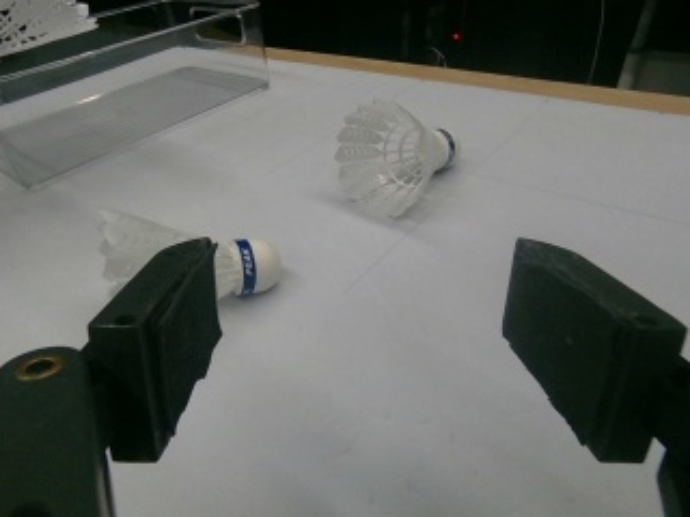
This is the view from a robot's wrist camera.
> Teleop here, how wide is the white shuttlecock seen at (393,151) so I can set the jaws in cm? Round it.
6
